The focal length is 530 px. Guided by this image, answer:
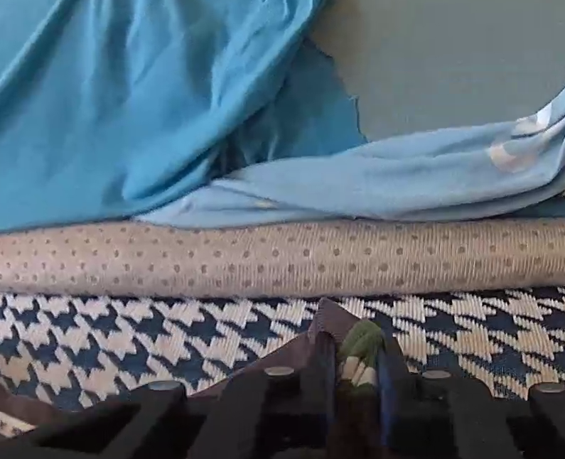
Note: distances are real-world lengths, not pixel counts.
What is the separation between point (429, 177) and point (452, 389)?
143 millimetres

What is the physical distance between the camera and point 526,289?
21.1cm

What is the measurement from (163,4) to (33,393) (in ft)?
0.60

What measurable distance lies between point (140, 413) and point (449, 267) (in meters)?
0.16

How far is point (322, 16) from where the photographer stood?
220mm

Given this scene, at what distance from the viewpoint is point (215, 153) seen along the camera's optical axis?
239 millimetres

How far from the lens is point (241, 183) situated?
23.9 cm

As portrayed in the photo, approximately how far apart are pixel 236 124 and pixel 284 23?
0.05 metres

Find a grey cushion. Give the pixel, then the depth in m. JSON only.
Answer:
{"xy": [460, 14], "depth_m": 0.209}

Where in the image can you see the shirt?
(357,349)

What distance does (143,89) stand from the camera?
0.801 ft

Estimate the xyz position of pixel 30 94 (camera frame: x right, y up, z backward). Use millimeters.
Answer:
(-138, 71, -258)

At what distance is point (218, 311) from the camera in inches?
9.15

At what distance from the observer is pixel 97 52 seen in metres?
0.24

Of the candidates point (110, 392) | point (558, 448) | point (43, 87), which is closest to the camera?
point (558, 448)

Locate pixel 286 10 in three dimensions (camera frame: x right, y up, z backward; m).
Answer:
(0.000, 0.094, -0.216)

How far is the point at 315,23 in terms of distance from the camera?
0.22 m

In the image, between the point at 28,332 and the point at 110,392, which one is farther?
the point at 28,332

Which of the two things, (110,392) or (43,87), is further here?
(43,87)
